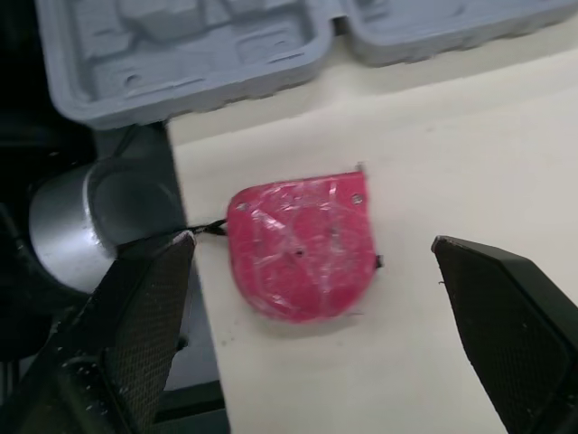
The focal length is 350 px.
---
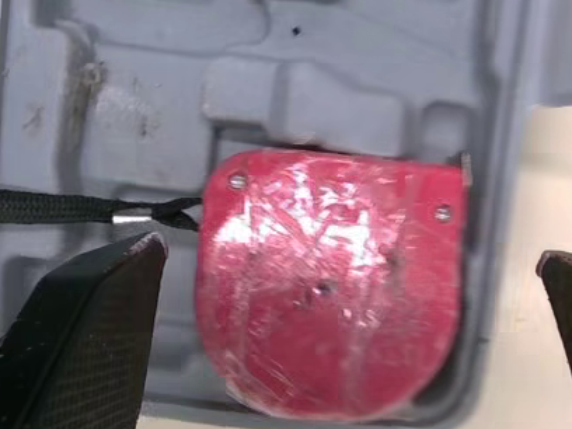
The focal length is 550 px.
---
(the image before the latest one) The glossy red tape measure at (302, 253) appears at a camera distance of 13.5 cm.
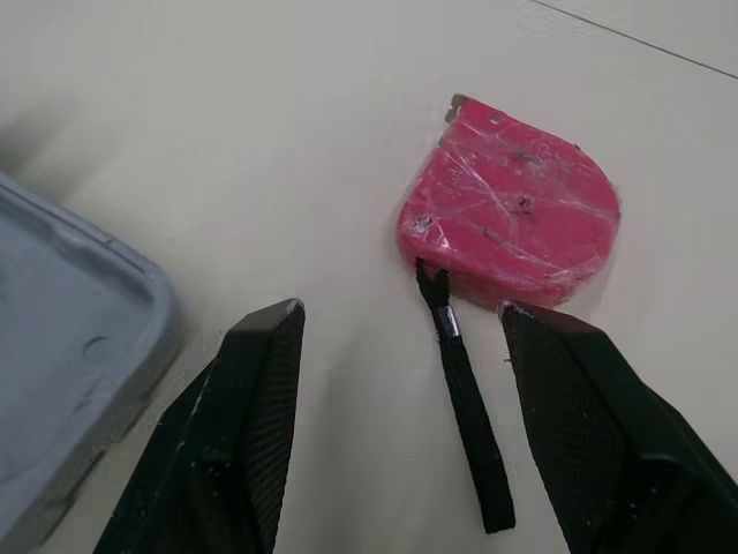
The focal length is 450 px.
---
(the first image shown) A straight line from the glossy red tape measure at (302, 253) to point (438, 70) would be 10.9 cm long.
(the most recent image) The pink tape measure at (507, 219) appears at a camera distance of 12.9 cm.
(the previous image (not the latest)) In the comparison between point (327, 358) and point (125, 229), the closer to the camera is point (327, 358).
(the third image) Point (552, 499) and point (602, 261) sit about 6.9 cm from each other.
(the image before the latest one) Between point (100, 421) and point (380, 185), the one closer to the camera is point (100, 421).
